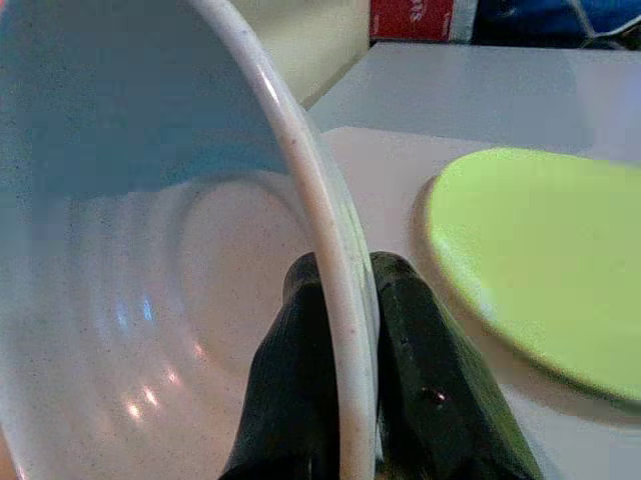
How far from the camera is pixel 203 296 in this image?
147 mm

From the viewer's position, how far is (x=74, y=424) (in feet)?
0.490

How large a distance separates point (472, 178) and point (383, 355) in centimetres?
28.9

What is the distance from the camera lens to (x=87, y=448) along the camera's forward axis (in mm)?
147

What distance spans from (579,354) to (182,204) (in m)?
0.192

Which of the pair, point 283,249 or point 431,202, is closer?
point 283,249

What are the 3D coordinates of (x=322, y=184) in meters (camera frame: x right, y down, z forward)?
(0.000, -0.007, 0.055)

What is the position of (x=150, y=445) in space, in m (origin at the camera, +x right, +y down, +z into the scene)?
(-0.061, 0.075, 0.148)

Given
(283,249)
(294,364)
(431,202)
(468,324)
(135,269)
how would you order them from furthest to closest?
(431,202) > (468,324) > (135,269) > (283,249) > (294,364)

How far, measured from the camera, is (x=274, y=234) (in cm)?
12.2

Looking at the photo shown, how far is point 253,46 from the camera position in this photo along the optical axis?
0.186 feet

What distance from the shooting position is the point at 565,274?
9.67 inches

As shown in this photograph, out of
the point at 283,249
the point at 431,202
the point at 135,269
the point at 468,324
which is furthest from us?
the point at 431,202

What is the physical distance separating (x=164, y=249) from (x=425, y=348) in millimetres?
115

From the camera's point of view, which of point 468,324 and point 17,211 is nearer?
point 17,211

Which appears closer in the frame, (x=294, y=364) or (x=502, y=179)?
(x=294, y=364)

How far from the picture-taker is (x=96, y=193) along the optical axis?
0.477 ft

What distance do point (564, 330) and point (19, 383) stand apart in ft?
0.796

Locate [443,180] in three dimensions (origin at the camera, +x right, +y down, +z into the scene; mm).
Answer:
(96, -45, 313)

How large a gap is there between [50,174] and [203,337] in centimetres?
7.8

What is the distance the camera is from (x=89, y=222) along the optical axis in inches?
5.90

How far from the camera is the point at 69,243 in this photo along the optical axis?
15.2cm

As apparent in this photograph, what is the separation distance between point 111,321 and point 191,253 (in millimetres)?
46
